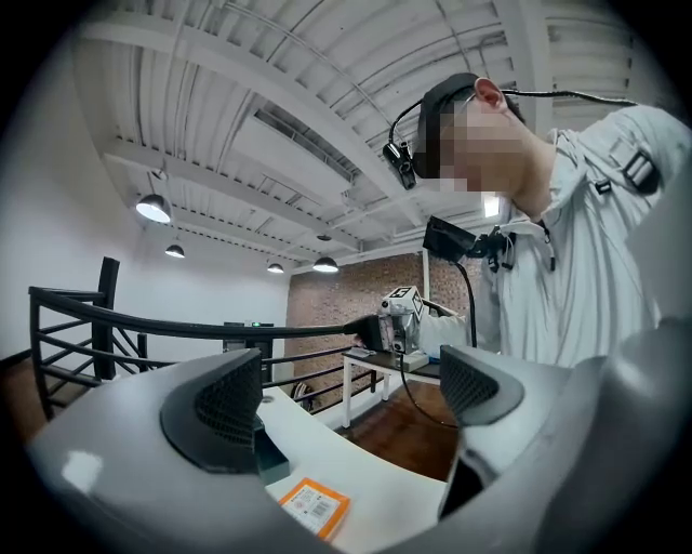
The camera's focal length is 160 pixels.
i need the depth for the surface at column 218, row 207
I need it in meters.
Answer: ~2.834 meters.
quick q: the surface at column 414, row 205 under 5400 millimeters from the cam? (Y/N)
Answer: Y.
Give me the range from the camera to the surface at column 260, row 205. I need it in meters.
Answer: ~2.488 meters.
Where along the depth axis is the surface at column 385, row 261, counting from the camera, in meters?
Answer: ~3.990 meters.
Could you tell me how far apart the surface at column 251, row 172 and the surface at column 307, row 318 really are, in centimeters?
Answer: ~476.8 centimeters.
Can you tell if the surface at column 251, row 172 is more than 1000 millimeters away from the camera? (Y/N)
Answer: Y.
